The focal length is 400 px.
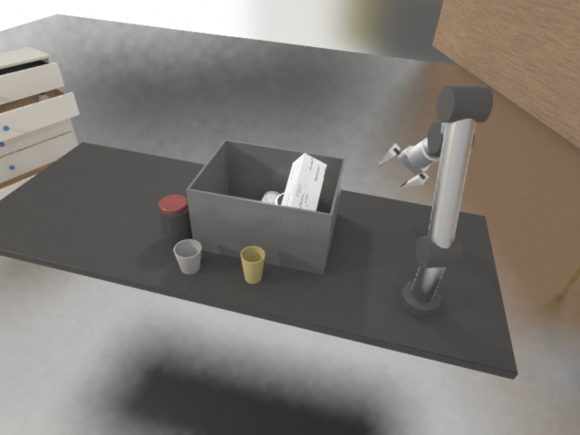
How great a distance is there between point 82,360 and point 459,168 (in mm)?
1594

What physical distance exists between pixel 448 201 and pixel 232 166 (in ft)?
2.411

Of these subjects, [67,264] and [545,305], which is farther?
[545,305]

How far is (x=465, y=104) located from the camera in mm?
810

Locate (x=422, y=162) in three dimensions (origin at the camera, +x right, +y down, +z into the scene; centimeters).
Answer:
(36.1, -14.9, 108.7)

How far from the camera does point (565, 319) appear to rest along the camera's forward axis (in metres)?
1.923

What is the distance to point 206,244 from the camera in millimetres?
1199

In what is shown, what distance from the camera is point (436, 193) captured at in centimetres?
92.0

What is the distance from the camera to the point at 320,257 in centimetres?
112.8

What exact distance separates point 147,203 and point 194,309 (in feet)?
2.217

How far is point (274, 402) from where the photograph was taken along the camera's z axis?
154.1 centimetres

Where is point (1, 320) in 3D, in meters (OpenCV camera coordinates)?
(-1.266, 0.451, 1.771)

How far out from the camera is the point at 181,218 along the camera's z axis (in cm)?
116.0

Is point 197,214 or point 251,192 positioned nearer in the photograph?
point 197,214

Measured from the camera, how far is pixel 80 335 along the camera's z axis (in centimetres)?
172.9

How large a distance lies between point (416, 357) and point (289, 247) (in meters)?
0.957

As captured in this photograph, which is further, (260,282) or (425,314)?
(260,282)
